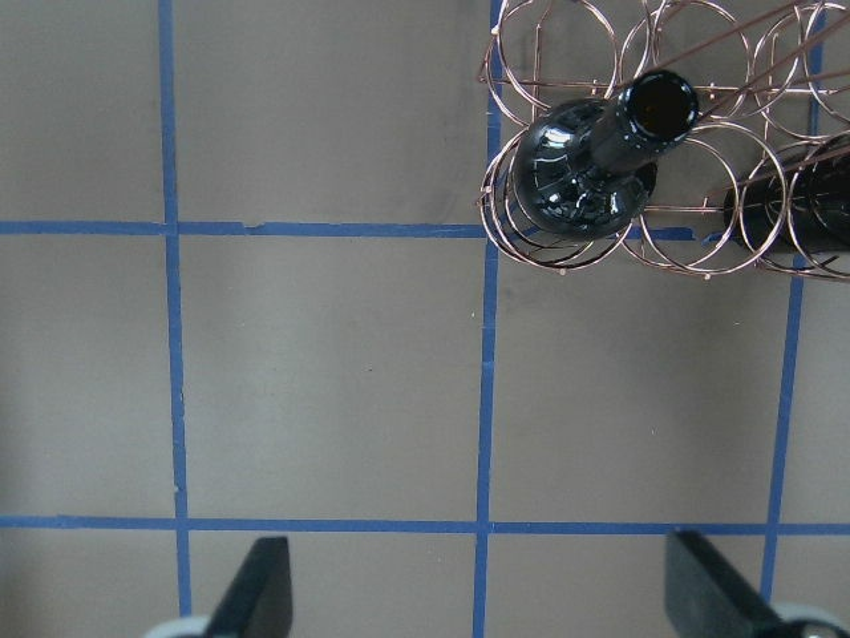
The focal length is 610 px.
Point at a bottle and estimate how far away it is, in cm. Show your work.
Position in the image: (582, 176)
Endpoints: (547, 114), (655, 179)
Apparent span = sqrt((655 - 547)^2 + (179 - 114)^2) = 126 px
Real span: about 6.2 cm
Distance = focal length * real span / apparent span = 610 * 6.2 / 126 = 30.0 cm
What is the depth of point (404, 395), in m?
0.484
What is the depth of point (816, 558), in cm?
50.5
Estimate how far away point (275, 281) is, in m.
0.472
